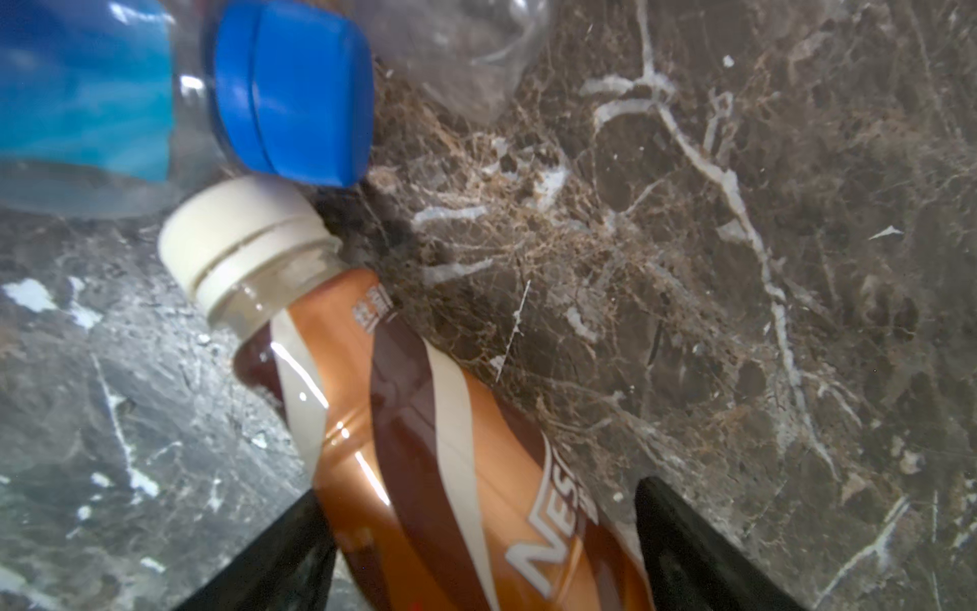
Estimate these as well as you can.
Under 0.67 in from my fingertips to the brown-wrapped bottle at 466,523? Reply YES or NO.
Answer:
NO
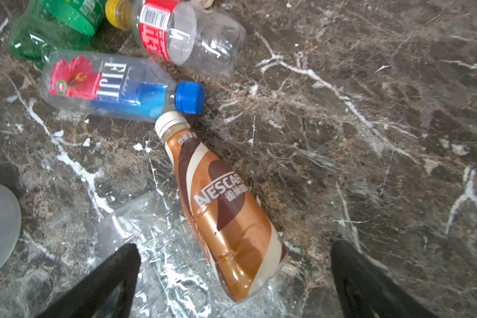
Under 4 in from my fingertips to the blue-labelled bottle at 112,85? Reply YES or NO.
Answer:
NO
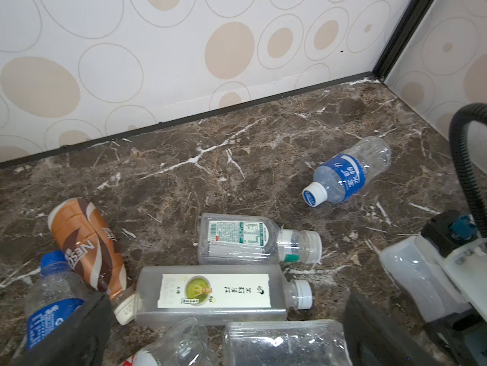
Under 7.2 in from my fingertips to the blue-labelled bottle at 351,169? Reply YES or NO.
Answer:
NO
